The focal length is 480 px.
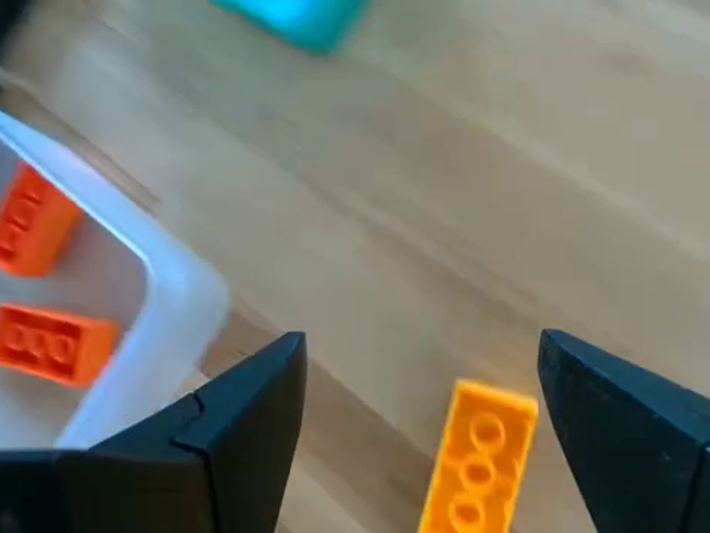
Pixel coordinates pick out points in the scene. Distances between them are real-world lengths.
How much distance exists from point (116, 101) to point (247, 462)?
0.282 meters

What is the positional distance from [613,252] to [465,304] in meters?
0.065

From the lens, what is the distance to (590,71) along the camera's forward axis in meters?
0.204

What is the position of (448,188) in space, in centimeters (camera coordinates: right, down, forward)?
(4.4, -3.6, 21.9)

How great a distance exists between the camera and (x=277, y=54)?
259 millimetres

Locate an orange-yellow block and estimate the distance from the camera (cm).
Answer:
(481, 453), 18.2 cm

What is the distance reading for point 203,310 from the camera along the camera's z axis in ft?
0.735

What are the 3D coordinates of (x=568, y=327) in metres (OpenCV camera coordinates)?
(0.090, 0.026, 0.195)

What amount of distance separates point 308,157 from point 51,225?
150mm

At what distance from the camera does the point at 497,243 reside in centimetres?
20.9

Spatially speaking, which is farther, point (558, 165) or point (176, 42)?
point (176, 42)

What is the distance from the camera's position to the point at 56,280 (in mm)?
284

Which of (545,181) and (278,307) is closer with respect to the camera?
(545,181)

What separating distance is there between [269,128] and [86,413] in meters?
0.157

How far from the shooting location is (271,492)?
0.277 feet

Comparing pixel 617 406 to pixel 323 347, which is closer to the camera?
pixel 617 406

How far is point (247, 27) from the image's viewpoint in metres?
0.267

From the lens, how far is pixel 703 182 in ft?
0.606
